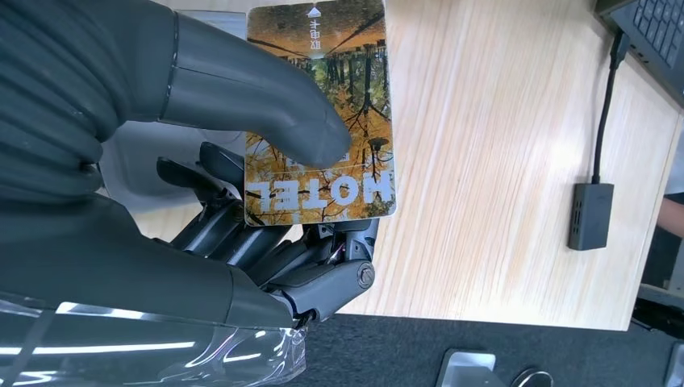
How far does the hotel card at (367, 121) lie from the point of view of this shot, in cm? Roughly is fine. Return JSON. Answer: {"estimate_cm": 12}
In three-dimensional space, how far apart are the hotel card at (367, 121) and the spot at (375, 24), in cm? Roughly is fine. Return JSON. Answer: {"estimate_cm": 3}
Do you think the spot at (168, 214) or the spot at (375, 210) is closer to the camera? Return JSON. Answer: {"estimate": "spot at (375, 210)"}
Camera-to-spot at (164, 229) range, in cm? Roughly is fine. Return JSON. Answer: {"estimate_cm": 20}
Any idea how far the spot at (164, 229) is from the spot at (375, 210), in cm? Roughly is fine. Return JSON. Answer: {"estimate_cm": 14}
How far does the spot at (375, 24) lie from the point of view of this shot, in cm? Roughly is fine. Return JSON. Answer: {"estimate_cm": 12}
